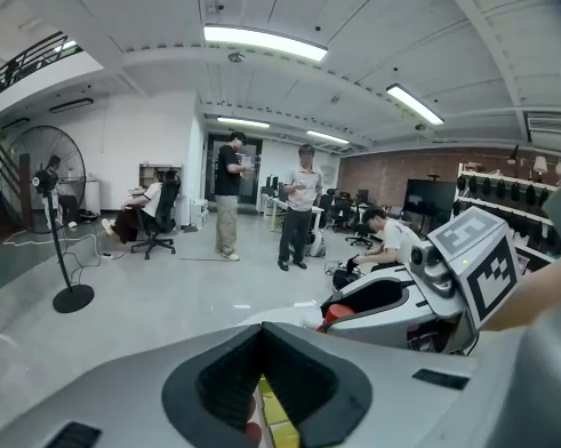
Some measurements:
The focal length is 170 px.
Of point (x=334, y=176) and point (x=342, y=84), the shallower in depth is point (x=342, y=84).
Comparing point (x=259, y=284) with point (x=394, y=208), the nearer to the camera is point (x=259, y=284).
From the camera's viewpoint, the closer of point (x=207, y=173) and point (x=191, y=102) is point (x=191, y=102).
